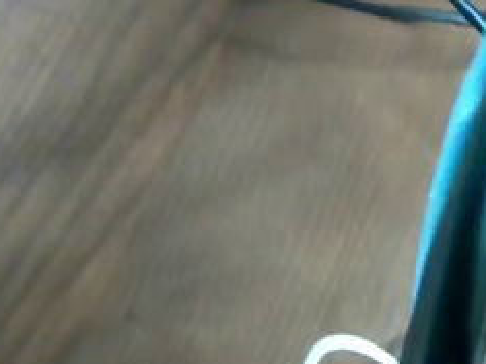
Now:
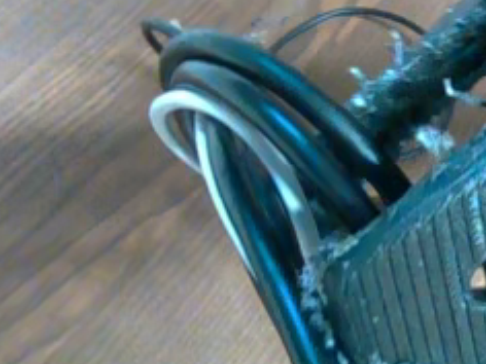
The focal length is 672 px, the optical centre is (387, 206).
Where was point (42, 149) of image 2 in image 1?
[66, 28]
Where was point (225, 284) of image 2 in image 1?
[284, 107]
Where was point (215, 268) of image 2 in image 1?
[269, 94]
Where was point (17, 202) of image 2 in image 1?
[60, 84]
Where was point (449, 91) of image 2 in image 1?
moved
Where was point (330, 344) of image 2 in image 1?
moved
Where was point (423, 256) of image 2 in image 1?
moved
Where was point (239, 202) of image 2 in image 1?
moved
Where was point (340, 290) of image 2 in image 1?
moved
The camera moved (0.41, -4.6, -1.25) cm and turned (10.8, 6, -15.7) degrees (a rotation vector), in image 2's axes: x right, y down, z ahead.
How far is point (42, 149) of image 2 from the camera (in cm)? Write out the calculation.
In image 1: (66, 28)
Lens distortion: small
With the camera's turn undone = (66, 28) rotated by (-10.8, -6, 15.7) degrees = (37, 62)
Disparity in y = 62 − 149 = -87 px
Pixels from centre = 62 − 206 = -144 px
Depth = (focal length × move down − pixels from centre × move ahead) / disparity = (672 × (-4.6) − (-144) × (-1.25)) / (-87) = (-3091.2 − 180) / (-87) = -3271.2 / (-87) = 37.6 cm
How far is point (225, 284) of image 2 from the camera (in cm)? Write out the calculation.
In image 1: (284, 107)
Lens distortion: small
With the camera's turn undone = (284, 107) rotated by (-10.8, -6, 15.7) degrees = (227, 198)
Disparity in y = 198 − 284 = -86 px
Pixels from centre = 198 − 206 = -8 px
Depth = (focal length × move down − pixels from centre × move ahead) / disparity = (672 × (-4.6) − (-8) × (-1.25)) / (-86) = (-3091.2 − 10) / (-86) = -3101.2 / (-86) = 36.1 cm
